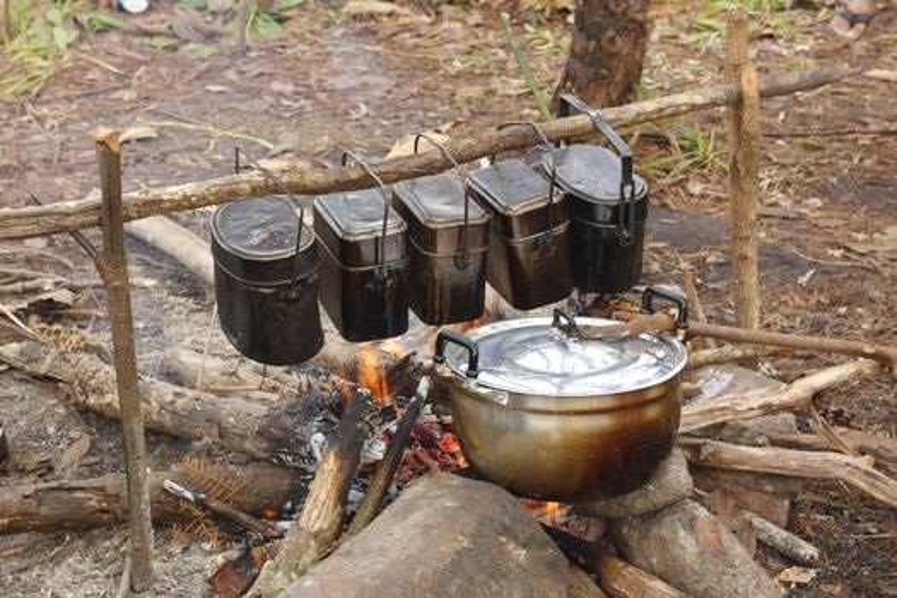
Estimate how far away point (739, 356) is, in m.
4.30
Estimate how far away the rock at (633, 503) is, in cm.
358.8
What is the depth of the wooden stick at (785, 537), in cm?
399.8
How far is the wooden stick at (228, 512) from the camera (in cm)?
383.6
